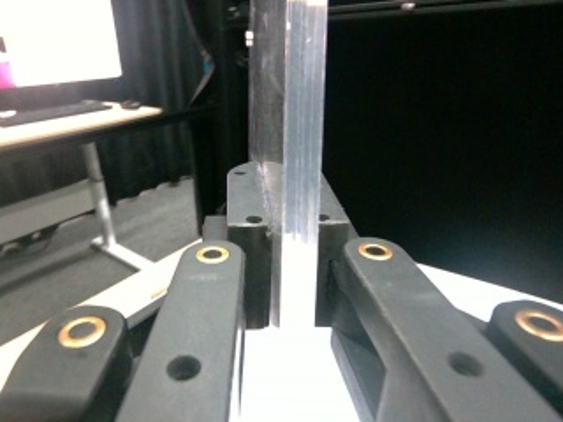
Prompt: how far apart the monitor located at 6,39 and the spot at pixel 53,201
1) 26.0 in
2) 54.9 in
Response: 1

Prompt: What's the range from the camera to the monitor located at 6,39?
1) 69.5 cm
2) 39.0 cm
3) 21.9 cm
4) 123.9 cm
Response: 4

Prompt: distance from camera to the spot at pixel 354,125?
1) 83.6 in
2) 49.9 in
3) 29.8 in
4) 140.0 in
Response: 2

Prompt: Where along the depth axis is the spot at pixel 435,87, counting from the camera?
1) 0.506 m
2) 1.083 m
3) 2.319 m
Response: 2

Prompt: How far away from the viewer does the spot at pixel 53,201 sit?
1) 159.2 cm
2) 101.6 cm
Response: 1

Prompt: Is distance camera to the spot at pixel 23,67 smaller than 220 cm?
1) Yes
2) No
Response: 1

